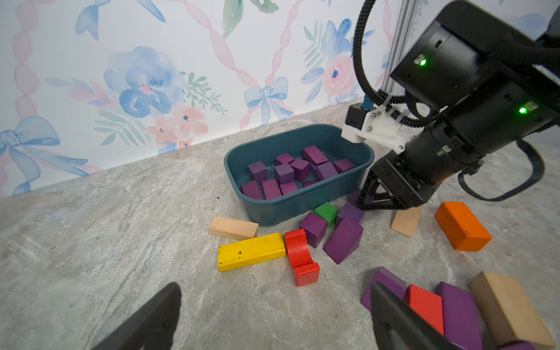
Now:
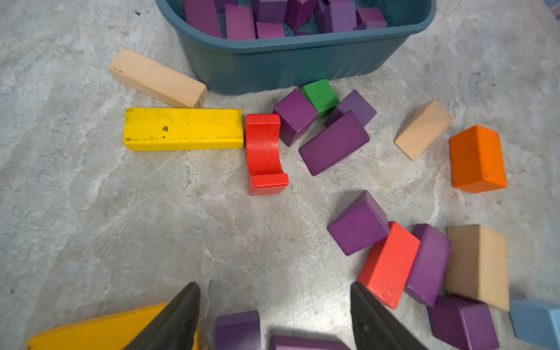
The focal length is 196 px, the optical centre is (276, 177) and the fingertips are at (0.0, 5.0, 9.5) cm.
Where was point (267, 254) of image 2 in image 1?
[319, 331]
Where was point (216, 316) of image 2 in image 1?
out of view
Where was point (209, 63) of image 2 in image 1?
[259, 212]
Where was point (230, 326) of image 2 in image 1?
out of view
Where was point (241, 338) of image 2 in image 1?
out of view
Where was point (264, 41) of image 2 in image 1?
[286, 195]
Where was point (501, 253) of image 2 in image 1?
[517, 291]
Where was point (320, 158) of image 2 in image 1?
[338, 250]
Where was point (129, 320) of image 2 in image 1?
out of view
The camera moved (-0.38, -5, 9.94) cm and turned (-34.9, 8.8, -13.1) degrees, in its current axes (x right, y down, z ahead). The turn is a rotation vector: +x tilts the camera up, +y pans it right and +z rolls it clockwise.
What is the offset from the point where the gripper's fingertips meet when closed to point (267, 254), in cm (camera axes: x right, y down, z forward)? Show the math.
In image 1: (319, 331)
Lens distortion: small
With the camera's turn undone = (319, 331) rotated by (34.9, -8.8, 13.1) degrees = (266, 189)
Shift in y = 189 − 254 = -65 px
Pixels from centre = 189 − 177 = 12 px
Depth = (focal length × move down − pixels from centre × move ahead) ÷ shift = (196 × (-5) − 12 × 9.94) ÷ (-65) = (-980 − 119.28) ÷ (-65) = -1099.28 ÷ (-65) = 16.9 cm
Right of the camera ≈ -0.8 cm
Down from the camera ≈ 6.2 cm
From the fingertips = (right, down, depth) − fingertips = (-0.8, 6.2, 16.9) − (0.0, 5.0, 9.5) = (-0.8, 1.2, 7.4) cm
Between the fingers? no
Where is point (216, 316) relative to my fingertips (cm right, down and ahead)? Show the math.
In image 1: out of view, so can't triangulate
Depth by eye ≈ 14.3 cm
Right of the camera ≈ -4.4 cm
Down from the camera ≈ 9.4 cm
From the fingertips = (right, down, depth) − fingertips = (-4.4, 9.4, 14.3) − (0.0, 5.0, 9.5) = (-4.4, 4.4, 4.8) cm
Between the fingers? no
